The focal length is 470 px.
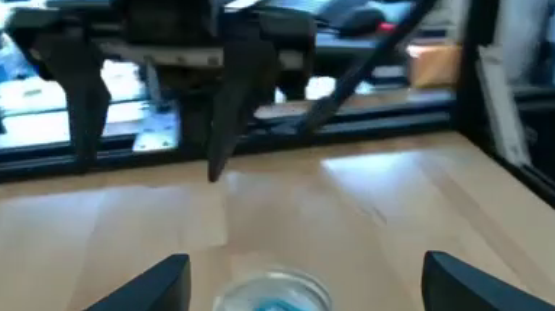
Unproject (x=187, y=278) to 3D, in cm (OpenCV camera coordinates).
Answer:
(-1.9, 2.6, 9.7)

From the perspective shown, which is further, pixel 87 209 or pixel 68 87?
pixel 87 209

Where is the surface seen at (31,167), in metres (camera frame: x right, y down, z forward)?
(-0.319, 0.015, 0.589)

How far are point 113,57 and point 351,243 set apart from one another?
0.897 ft

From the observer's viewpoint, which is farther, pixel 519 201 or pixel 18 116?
pixel 18 116

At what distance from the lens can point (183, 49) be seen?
11.13 inches

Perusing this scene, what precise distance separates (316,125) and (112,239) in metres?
0.304

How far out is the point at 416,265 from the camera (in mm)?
413

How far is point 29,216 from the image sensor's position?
511mm

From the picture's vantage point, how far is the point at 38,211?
1.704 feet

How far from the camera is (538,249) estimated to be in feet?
1.398

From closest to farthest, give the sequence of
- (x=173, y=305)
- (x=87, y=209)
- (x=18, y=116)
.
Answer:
1. (x=173, y=305)
2. (x=87, y=209)
3. (x=18, y=116)

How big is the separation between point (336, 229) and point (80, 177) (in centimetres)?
33.8

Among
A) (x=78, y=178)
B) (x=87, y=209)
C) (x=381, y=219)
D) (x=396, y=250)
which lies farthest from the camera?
(x=78, y=178)

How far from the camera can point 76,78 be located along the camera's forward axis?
269mm

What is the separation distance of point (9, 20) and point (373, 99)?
22.22 inches

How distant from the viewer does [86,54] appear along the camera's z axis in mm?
270

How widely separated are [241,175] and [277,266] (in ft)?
0.582

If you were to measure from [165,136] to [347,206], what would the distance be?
275mm

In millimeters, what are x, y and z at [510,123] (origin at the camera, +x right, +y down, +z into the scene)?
(281, -37, 584)

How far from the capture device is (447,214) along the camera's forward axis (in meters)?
0.481

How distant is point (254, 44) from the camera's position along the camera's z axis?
0.884 feet
